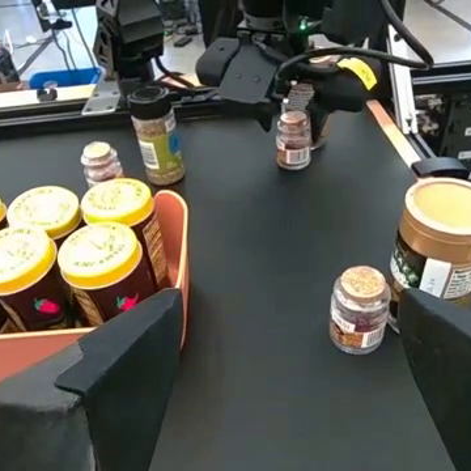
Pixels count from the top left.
Right now, the jar at (360,287) is 19 centimeters from the gripper tips.
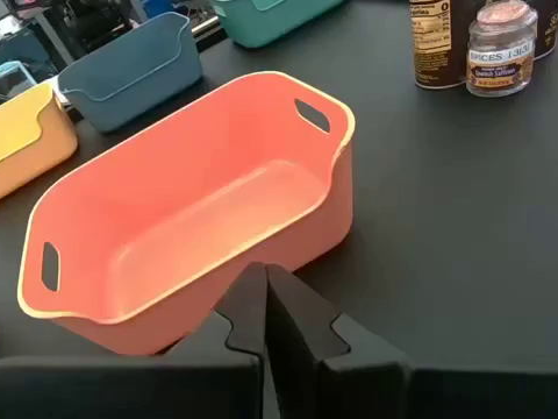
Right now, the small jar at (503,25) is 27 centimeters from the gripper tips.
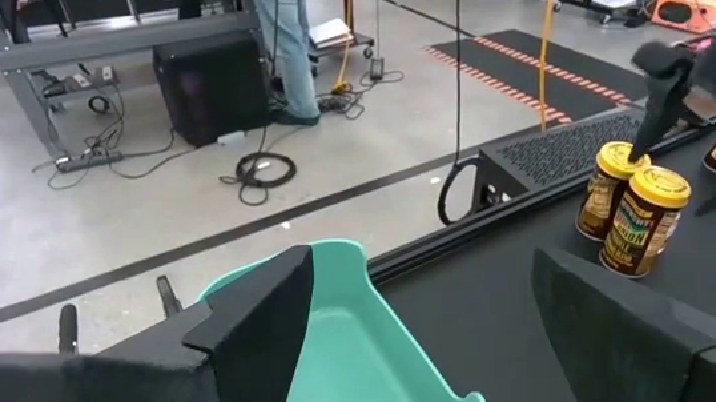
Right now, the yellow-lidded jar at (658,193) is 37 centimeters from the gripper tips.
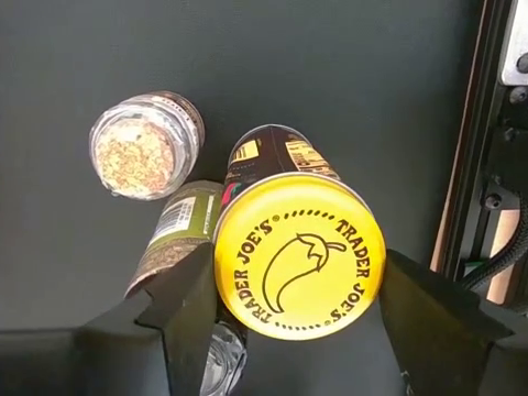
Right now, the jar at (147,133) is 7 centimeters from the gripper tips.
